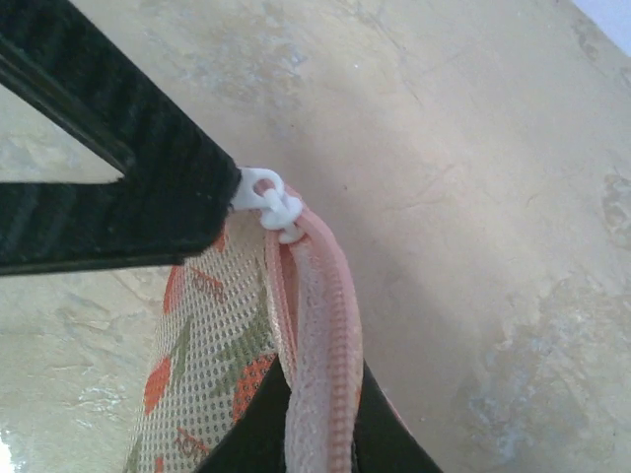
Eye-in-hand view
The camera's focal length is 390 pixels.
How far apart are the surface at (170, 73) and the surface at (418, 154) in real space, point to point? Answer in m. 0.200m.
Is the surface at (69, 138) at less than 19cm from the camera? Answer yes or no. No.
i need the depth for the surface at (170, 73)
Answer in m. 0.284m.
